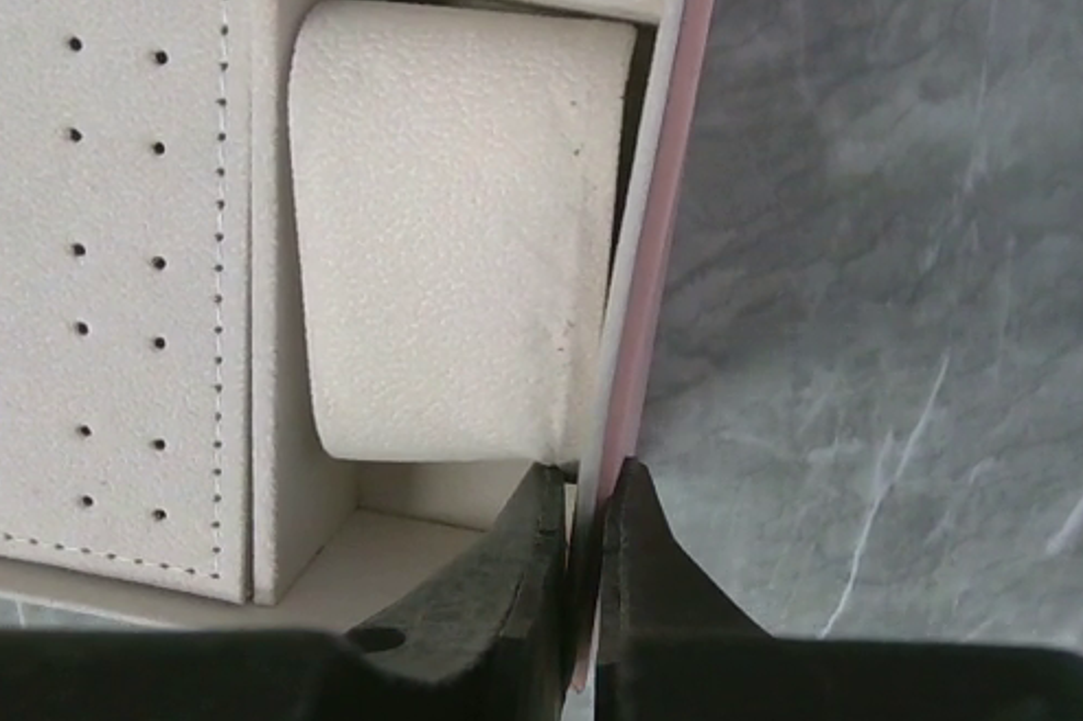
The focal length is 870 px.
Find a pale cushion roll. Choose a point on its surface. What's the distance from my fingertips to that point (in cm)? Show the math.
Where the fingertips would meet: pixel (588, 481), depth ≈ 14.9 cm
Pale cushion roll: pixel (454, 132), depth ≈ 12.2 cm
Ahead = object depth - fingertip depth = 12.2 - 14.9 = -2.7 cm
Right of the fingertips ≈ -1.8 cm
Down from the fingertips ≈ -5.3 cm
Total distance = √(ahead² + right² + down²) = √((-2.7)² + (-1.8)² + (-5.3)²) = 6.2 cm
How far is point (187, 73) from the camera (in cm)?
12.5
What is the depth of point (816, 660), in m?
0.033
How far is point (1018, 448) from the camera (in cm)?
19.8
